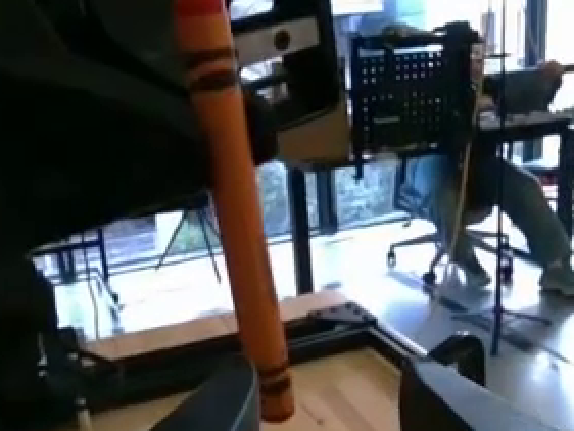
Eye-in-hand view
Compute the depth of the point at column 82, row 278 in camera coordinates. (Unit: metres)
It's 3.524 m away.
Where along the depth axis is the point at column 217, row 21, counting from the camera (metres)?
About 0.109 m.
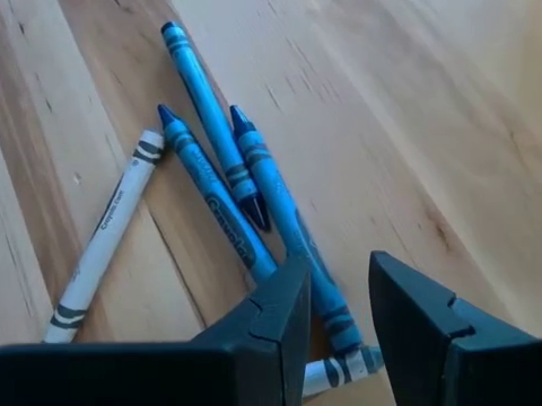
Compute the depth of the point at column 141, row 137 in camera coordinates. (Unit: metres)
It's 0.137 m away.
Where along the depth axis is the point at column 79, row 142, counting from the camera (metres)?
About 0.150 m.
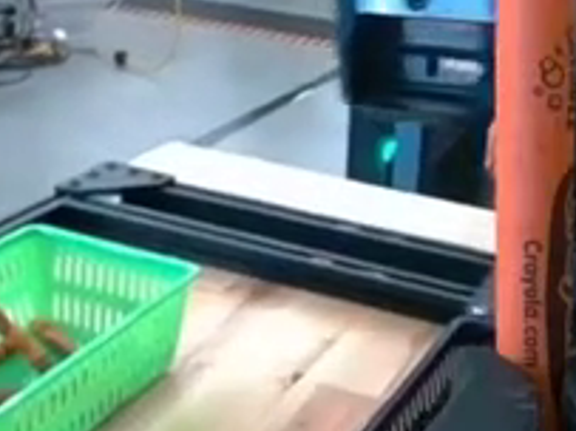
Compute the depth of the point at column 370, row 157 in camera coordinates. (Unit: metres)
It's 2.111 m away.
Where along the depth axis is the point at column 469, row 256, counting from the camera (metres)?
About 0.608 m.
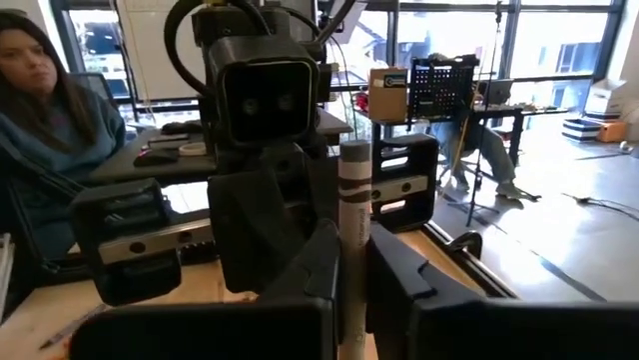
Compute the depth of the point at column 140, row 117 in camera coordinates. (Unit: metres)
It's 2.809 m away.
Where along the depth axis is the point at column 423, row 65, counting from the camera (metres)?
About 2.105 m.
